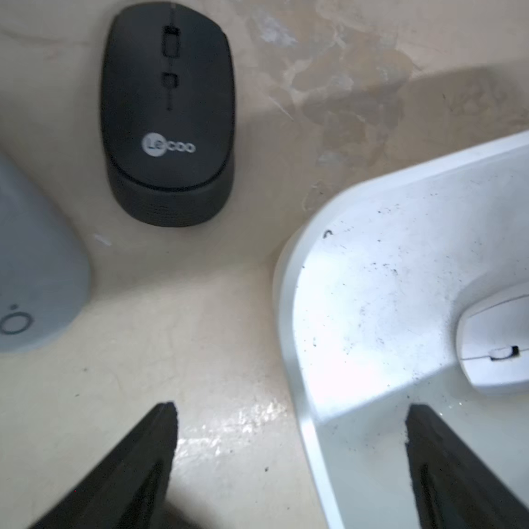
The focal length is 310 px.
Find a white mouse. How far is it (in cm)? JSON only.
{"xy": [523, 333], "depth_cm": 19.2}
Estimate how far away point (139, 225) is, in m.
0.153
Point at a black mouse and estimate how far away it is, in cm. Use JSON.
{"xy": [169, 79], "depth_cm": 13.5}
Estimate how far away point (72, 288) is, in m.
0.132
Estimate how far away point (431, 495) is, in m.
0.083
